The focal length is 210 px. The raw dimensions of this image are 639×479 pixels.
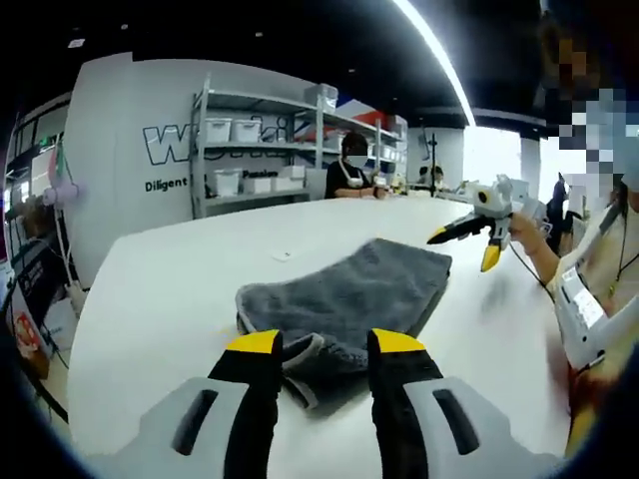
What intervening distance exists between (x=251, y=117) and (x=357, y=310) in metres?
2.916

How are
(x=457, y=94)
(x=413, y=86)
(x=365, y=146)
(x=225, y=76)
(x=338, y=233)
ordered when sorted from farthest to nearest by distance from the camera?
(x=413, y=86) > (x=457, y=94) > (x=225, y=76) > (x=365, y=146) > (x=338, y=233)

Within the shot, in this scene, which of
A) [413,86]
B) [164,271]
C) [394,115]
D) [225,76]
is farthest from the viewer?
[394,115]

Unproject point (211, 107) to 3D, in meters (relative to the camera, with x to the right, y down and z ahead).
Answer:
(-1.334, -1.572, 1.888)

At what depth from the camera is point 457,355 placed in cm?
18.4

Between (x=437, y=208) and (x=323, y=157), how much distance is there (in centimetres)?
245.6

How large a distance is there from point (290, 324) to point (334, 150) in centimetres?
305.0

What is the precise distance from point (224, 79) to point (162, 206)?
1.769m

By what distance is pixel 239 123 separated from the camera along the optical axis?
5.769ft

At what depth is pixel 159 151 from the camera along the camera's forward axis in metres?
1.666

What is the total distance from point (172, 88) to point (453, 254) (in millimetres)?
2936

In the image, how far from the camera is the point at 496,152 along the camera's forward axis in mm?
3695

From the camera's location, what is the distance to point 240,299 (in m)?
0.220

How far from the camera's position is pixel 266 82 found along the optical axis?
7.687 ft

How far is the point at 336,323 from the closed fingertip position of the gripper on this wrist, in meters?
0.105

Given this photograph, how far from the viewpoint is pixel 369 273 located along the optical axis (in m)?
0.332

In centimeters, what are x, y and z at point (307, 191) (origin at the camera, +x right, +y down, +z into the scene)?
(-19.9, -57.7, 245.6)

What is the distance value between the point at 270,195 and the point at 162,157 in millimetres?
1386

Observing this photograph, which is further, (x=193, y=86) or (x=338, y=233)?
(x=193, y=86)

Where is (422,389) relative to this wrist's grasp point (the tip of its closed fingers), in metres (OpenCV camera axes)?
(0.040, 0.006, -0.066)

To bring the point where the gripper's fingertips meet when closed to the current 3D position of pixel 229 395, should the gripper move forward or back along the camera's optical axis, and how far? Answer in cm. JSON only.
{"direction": "back", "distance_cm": 6.6}

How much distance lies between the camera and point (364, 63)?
7.799ft

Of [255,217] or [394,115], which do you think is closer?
[255,217]

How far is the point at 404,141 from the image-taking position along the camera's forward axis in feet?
14.142

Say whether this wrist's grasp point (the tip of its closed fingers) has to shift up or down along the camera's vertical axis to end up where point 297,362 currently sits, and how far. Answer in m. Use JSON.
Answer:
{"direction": "down", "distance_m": 0.041}

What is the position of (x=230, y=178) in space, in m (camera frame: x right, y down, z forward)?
(-0.982, -0.648, 2.006)
